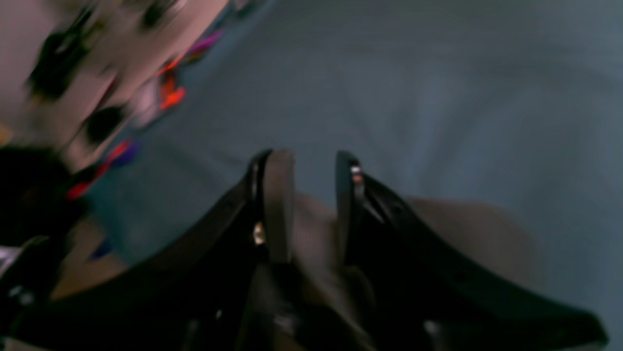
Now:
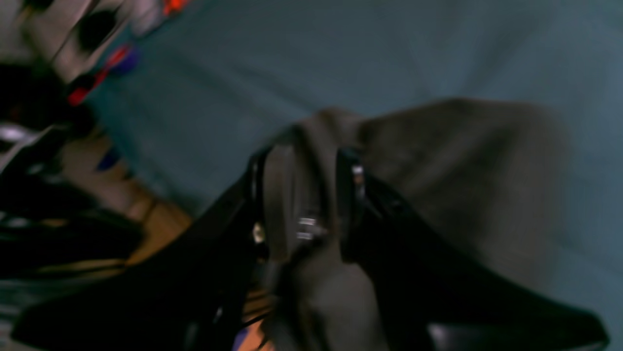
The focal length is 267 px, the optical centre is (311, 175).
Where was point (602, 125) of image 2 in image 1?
[577, 208]
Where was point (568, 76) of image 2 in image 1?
[533, 155]
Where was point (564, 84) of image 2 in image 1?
[530, 164]
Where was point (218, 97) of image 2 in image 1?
[203, 181]
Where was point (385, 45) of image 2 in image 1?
[354, 128]
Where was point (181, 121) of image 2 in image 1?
[169, 205]
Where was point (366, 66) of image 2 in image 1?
[337, 148]
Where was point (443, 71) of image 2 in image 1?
[409, 153]
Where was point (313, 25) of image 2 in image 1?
[289, 110]
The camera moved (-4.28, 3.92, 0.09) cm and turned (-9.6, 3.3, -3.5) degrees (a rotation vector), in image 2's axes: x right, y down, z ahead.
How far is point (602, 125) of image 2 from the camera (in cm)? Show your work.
In image 1: (577, 208)
Lens distortion: too large to triangulate
Depth ≈ 19.5 cm
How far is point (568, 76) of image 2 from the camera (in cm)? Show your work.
In image 1: (533, 155)
Lens distortion: small
Corrected for the turn = (533, 155) rotated by (9.6, -3.3, 3.5) degrees = (515, 124)
Shift in x = 515 - 568 = -53 px
Pixels from centre = 515 - 311 = 204 px
Depth = (focal length * move right - pixels from centre * move ahead) / shift = (267 * (-4.28) - 204 * 0.09) / (-53) = (-1142.76 - 18.36) / (-53) = -1161.12 / (-53) = 21.9 cm
